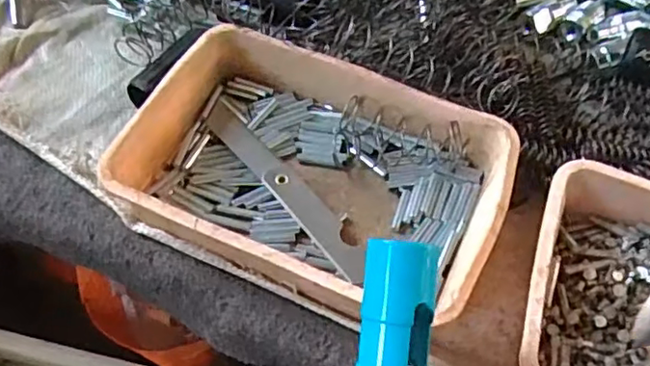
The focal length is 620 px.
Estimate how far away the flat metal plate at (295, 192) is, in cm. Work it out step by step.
Edge pixels: (213, 107), (363, 272)
Real span ≈ 13.1 cm
Apparent span = √((363 - 213)² + (272 - 107)²) = 223 px
Distance = focal length × real span / apparent span = 620 × 13.1 / 223 = 36.4 cm
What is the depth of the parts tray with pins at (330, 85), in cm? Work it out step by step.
Edge pixels: (134, 114), (493, 247)
Real span ≈ 21.4 cm
Apparent span = √((493 - 134)² + (247 - 114)²) = 383 px
Distance = focal length × real span / apparent span = 620 × 21.4 / 383 = 34.6 cm
